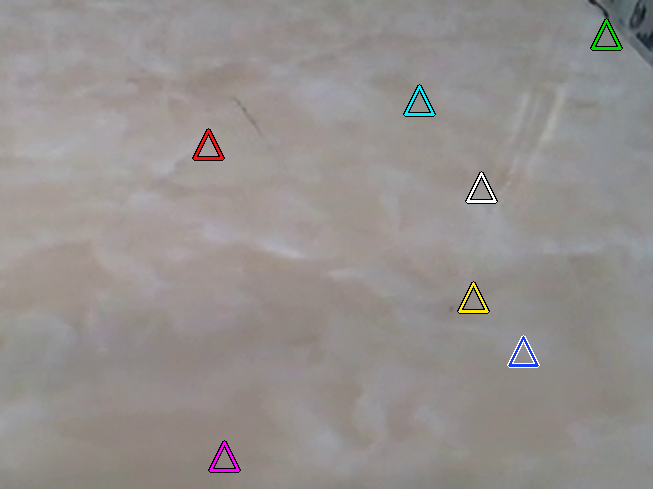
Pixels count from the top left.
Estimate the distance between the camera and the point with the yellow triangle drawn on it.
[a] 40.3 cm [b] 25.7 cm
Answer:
b
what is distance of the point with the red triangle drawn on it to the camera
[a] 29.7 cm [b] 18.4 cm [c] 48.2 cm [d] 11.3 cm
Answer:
a
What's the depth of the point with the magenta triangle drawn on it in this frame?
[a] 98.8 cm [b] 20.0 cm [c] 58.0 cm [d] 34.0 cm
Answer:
b
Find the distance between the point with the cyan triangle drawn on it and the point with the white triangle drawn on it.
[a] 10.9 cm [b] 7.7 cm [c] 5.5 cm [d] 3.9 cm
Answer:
c
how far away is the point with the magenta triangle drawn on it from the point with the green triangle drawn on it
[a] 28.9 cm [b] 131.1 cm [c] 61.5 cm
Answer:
a
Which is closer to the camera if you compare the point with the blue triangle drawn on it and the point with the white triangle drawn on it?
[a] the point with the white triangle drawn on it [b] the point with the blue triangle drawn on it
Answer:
b
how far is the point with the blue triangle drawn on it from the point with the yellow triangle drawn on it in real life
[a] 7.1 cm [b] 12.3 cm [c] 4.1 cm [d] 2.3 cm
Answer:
d
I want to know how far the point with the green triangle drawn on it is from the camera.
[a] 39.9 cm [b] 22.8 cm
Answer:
a
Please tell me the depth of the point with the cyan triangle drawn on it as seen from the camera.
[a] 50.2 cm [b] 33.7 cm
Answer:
b
